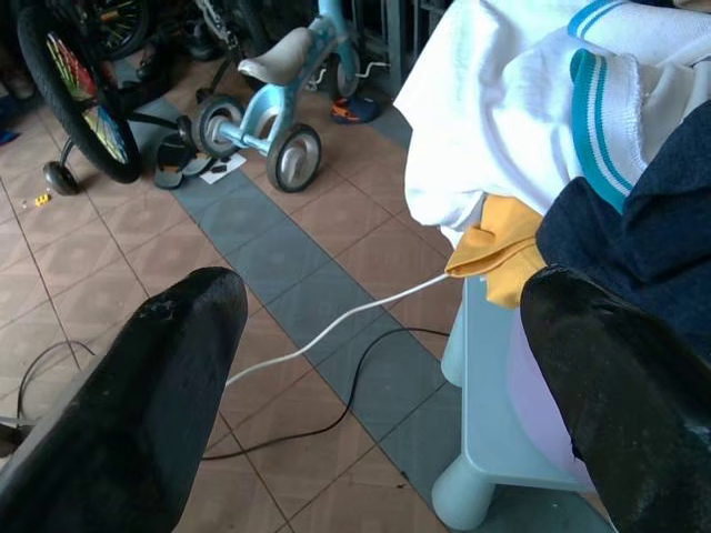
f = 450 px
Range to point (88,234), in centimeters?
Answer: 114.0
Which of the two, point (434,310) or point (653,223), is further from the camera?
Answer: point (434,310)
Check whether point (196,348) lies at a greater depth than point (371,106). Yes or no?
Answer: no
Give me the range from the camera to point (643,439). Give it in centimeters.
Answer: 6.2
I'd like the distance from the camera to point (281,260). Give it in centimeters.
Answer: 103.2
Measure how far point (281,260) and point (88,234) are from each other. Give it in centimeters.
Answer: 52.9
